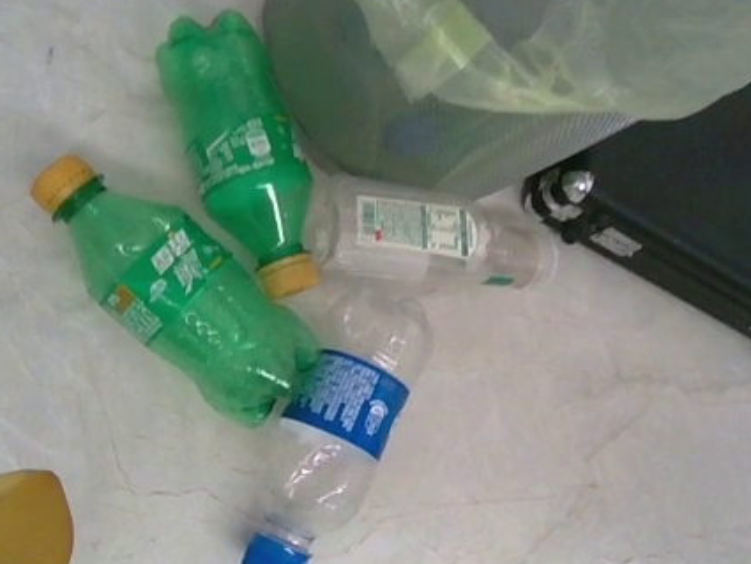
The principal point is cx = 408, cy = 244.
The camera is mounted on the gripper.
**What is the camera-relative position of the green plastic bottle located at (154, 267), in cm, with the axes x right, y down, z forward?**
(-11.8, 1.1, 32.2)

